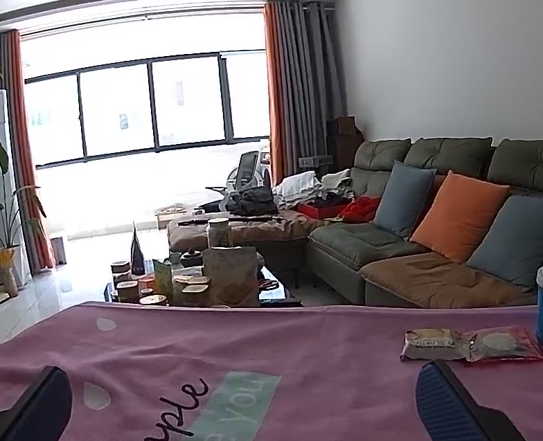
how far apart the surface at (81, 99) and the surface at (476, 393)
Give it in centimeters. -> 524.6 cm
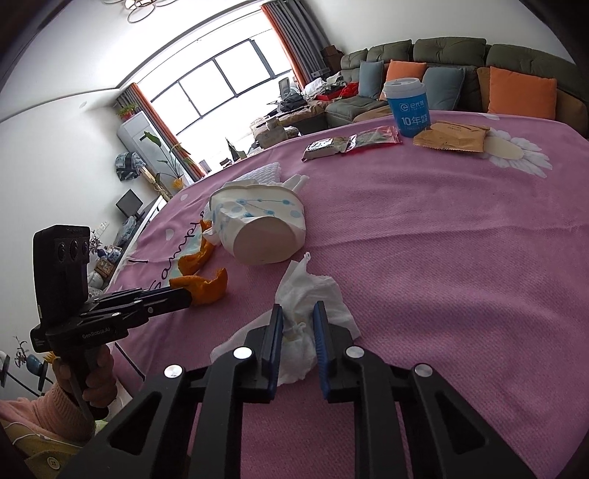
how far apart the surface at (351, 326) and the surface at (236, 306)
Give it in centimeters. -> 9.7 cm
